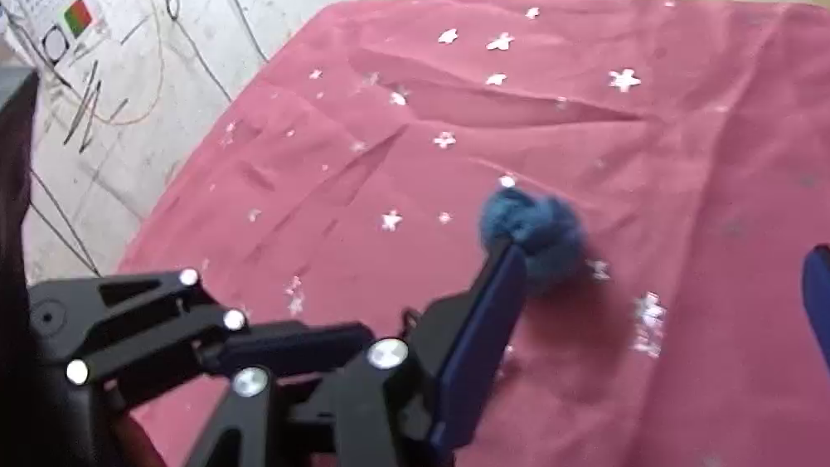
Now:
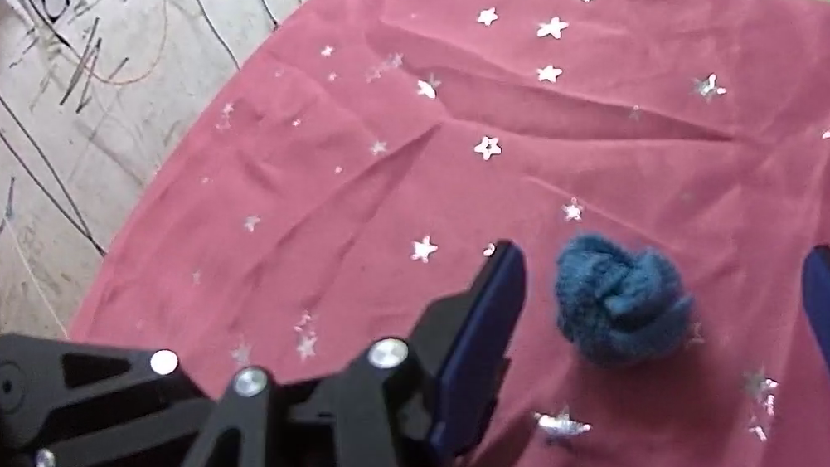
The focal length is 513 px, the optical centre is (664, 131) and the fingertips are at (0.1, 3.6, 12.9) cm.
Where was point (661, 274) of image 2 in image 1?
[555, 210]
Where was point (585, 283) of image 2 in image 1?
[498, 219]
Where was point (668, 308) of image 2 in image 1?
[561, 238]
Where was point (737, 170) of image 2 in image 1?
[643, 141]
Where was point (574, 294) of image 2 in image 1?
[489, 228]
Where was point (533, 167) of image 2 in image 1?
[480, 152]
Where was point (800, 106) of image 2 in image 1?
[704, 87]
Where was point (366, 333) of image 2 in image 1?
[345, 292]
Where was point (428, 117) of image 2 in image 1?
[398, 120]
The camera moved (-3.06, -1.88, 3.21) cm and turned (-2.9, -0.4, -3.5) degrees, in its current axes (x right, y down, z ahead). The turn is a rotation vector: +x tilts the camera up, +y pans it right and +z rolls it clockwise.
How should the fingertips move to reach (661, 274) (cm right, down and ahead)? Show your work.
In image 1: (555, 210)
Lens distortion: small
Without the rotation = (555, 210) rotated by (2.9, 0.4, 3.5) degrees = (556, 177)
Disparity in x = 556 − 661 = -105 px
Pixels from centre = 556 − 664 = -108 px
Depth = (focal length × move right − pixels from centre × move ahead) / disparity = (513 × (-3.06) − (-108) × 3.21) / (-105) = (-1569.78 − (-346.68)) / (-105) = -1223.1 / (-105) = 11.6 cm
Right of the camera = (x − centre x) × depth / focal length = (661 − 664) × 11.6 / 513 = -0.1 cm
Down from the camera = (y − centre y) × depth / focal length = (274 − 131) × 11.6 / 513 = 3.2 cm
From the fingertips = (right, down, depth) − fingertips = (-0.1, 3.2, 11.6) − (0.1, 3.6, 12.9) = (-0.2, -0.4, -1.3) cm
Between the fingers? yes
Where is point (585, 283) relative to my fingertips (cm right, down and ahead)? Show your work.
In image 1: (498, 219)
Lens distortion: small
Without the rotation = (498, 219) rotated by (2.9, 0.4, 3.5) degrees = (499, 182)
Disparity in y = 182 − 283 = -101 px
Pixels from centre = 182 − 131 = 51 px
Depth = (focal length × move down − pixels from centre × move ahead) / disparity = (513 × (-1.88) − 51 × 3.21) / (-101) = (-964.44 − 163.71) / (-101) = -1128.15 / (-101) = 11.2 cm
Right of the camera = (x − centre x) × depth / focal length = (585 − 664) × 11.2 / 513 = -1.7 cm
Down from the camera = (y − centre y) × depth / focal length = (283 − 131) × 11.2 / 513 = 3.3 cm
From the fingertips = (right, down, depth) − fingertips = (-1.7, 3.3, 11.2) − (0.1, 3.6, 12.9) = (-1.8, -0.3, -1.7) cm
Between the fingers? yes
